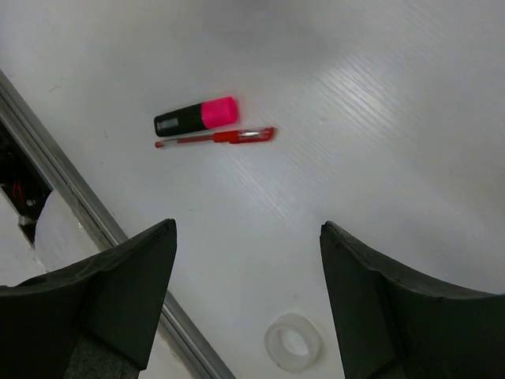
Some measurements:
Operator: Do I correct left or right to get aligned with the red pen seen at <217, 136>? Format: JSON
Robot: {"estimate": "left"}
Operator: How deep is the red pen seen at <217, 136> relative to the fingertips, in the gripper's pointing direction, in meters? Format: JSON
Robot: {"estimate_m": 0.157}
Operator: Forward gap along the approach axis between gripper tips and the metal rail seen at <75, 198>, in meters? Format: JSON
Robot: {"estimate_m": 0.197}
Operator: Estimate how much forward motion is left before the fingertips draw even with the pink highlighter seen at <198, 116>. (in meters) Format: JSON
Robot: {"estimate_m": 0.170}
Operator: am I lined up on the pink highlighter seen at <198, 116> to within 0.049 m
Format: JSON
Robot: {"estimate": false}
Operator: Relative to my gripper, is the metal rail seen at <75, 198> on the left or the right? Format: JSON
Robot: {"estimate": "left"}
